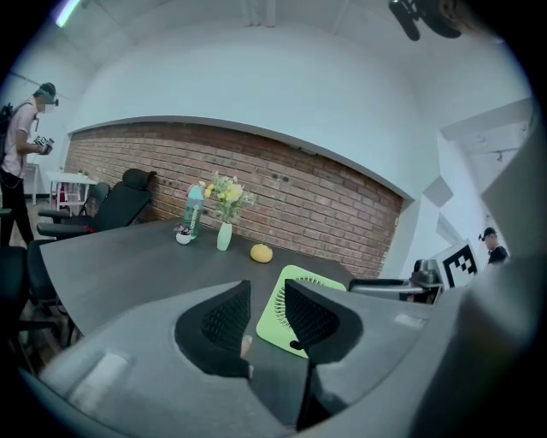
[INFO] lens-to-point (x=243, y=300) distance: 94 mm
[INFO] farther item, point (x=236, y=205) vs point (x=367, y=127): Point (x=367, y=127)
[INFO] farther of point (x=191, y=223) and point (x=191, y=287): Point (x=191, y=223)
[INFO] point (x=358, y=131) range from camera: 674 mm
[INFO] depth of point (x=181, y=124): 763 mm
[INFO] d(point (x=243, y=300), point (x=191, y=223)): 570 mm
[INFO] measured distance point (x=191, y=287) to point (x=181, y=124): 1150 mm
